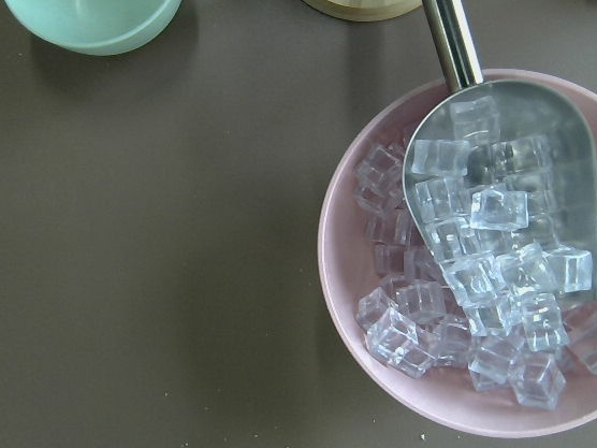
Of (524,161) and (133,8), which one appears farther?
(133,8)

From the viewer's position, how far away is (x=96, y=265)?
378 mm

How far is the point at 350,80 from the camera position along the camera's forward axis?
382mm

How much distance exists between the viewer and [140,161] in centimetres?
38.3

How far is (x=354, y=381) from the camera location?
362 millimetres

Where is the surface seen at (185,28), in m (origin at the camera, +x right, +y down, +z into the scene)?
(-0.089, -0.154, 0.391)

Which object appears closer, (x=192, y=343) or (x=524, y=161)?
(x=524, y=161)

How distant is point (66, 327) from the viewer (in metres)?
0.375

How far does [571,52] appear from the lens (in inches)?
14.83

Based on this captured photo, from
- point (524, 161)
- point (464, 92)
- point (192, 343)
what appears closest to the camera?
point (464, 92)

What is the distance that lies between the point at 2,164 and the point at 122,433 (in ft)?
0.752

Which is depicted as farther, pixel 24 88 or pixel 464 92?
pixel 24 88

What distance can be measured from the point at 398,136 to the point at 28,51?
0.304m

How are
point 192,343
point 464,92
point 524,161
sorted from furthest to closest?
point 192,343, point 524,161, point 464,92

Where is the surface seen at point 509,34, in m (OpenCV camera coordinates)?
(0.159, -0.142, 0.380)

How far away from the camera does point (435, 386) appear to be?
1.004 ft

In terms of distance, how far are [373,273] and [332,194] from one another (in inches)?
3.78

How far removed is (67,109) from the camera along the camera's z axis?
389mm

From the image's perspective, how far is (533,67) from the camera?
1.236ft

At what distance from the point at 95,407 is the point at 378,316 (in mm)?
227

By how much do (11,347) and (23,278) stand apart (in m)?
0.053

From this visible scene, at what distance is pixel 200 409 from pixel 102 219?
0.163 meters

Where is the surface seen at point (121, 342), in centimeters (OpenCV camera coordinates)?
(-13.4, 9.0, 37.2)
